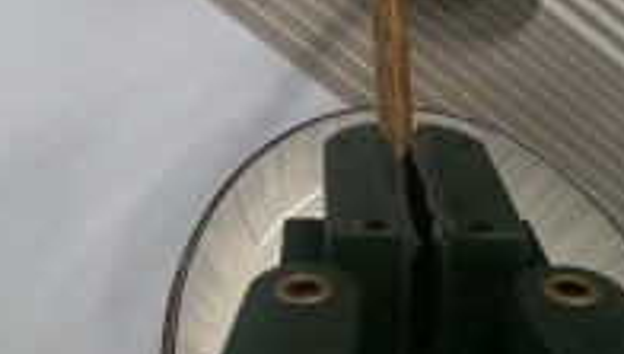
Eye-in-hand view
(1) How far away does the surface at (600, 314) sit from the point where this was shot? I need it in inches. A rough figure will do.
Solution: 3 in
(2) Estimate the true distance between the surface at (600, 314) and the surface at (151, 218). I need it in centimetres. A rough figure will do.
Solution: 18 cm
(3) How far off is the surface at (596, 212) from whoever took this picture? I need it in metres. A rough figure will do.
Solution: 0.25 m
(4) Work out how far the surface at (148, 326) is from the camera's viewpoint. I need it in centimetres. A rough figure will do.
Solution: 22 cm
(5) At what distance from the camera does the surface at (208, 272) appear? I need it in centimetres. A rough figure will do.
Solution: 20 cm
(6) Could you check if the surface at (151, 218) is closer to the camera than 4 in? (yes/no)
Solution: no
